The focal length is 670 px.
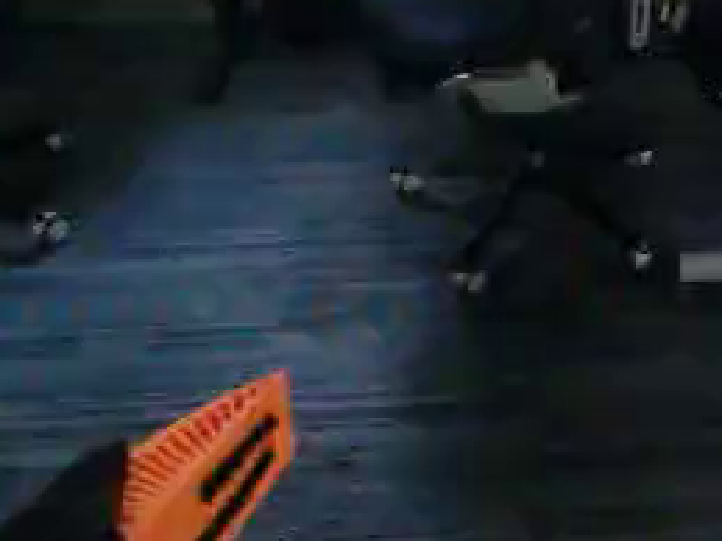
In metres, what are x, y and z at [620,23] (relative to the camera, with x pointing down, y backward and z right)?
(-0.397, -0.985, 0.407)

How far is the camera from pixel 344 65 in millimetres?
2094

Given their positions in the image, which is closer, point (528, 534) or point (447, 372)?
point (528, 534)

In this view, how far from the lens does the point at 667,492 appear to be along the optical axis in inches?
38.20

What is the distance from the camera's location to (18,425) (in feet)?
4.240

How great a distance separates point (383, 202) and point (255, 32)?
1041 mm

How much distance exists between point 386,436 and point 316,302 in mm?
348

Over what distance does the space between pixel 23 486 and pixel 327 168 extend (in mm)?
884

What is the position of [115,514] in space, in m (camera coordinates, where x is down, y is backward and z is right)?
(0.044, -0.138, -0.043)

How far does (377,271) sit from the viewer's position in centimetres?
142.4

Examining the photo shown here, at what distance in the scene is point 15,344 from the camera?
143.2cm

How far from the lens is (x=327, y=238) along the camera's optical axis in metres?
1.524

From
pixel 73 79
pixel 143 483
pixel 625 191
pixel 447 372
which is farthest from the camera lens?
pixel 73 79

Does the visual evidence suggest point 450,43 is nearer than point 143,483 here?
No

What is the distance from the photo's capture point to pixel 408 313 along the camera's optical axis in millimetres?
1325

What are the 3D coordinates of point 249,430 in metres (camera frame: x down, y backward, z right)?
(0.036, -0.166, -0.024)

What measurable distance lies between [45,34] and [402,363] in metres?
1.873

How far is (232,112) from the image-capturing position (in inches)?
77.04

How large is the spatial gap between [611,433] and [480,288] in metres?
0.390

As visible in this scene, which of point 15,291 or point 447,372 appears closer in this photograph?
point 447,372

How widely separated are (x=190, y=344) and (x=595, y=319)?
2.496ft

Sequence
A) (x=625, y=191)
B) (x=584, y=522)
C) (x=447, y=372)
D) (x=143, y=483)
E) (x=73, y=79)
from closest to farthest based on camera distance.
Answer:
(x=143, y=483) < (x=584, y=522) < (x=447, y=372) < (x=625, y=191) < (x=73, y=79)

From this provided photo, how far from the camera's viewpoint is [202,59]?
7.253ft
